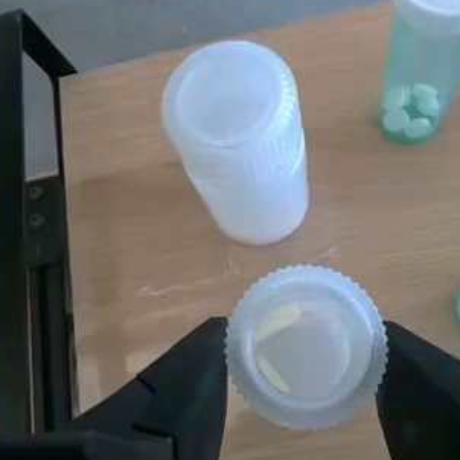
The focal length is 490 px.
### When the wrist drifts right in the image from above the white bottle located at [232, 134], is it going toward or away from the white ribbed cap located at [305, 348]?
toward

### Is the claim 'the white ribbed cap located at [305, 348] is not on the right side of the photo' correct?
no

